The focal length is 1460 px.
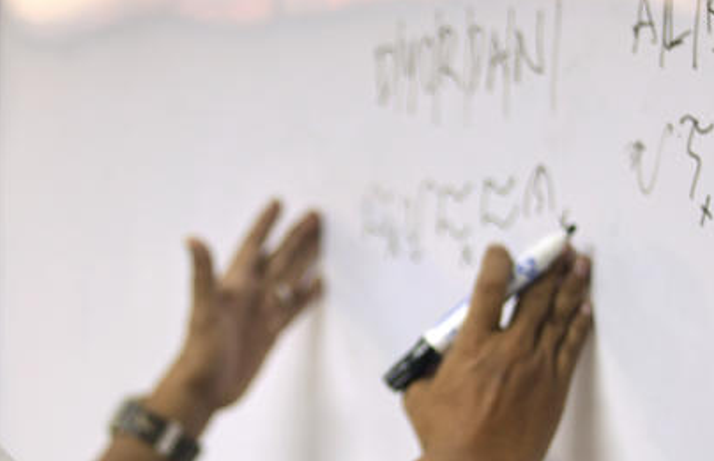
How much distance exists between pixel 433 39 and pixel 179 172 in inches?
13.3

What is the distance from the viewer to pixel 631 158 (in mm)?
1014

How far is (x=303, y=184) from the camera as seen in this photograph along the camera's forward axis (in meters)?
1.27

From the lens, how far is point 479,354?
1.00 meters

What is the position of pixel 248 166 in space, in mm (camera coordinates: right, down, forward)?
(-98, -57, 1316)

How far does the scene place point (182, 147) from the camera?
1.38 meters

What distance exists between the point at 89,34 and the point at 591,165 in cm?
62

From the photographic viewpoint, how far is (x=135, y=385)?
1.41 metres

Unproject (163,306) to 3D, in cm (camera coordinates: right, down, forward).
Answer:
(-19, 7, 139)

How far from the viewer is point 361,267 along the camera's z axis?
1228 millimetres

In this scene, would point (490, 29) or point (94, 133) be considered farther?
point (94, 133)

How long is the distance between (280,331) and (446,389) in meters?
0.32

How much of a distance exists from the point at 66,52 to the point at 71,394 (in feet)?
1.15

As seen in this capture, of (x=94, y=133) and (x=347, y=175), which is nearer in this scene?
(x=347, y=175)

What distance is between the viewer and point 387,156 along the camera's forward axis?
1193mm

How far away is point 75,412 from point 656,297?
701mm

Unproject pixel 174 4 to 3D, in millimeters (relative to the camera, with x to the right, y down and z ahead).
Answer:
(-173, -213, 1379)

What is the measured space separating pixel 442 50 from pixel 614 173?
19 cm

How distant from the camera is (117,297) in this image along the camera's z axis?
1.44 meters

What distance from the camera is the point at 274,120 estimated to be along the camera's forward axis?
4.23 ft
